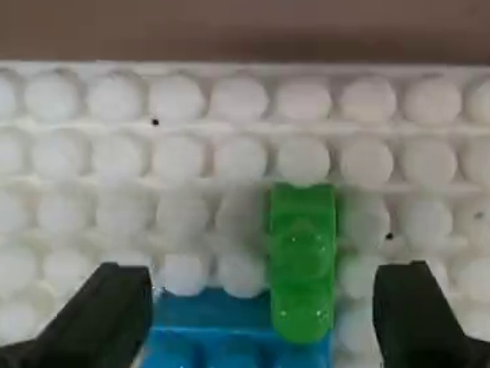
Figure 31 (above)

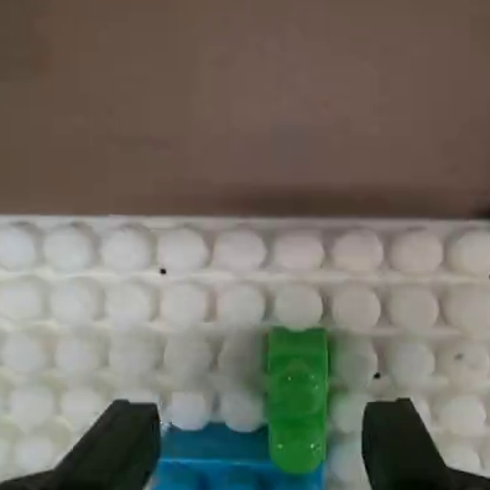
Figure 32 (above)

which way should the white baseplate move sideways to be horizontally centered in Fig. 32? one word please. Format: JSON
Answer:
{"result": "right"}
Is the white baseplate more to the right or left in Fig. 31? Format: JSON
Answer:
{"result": "left"}
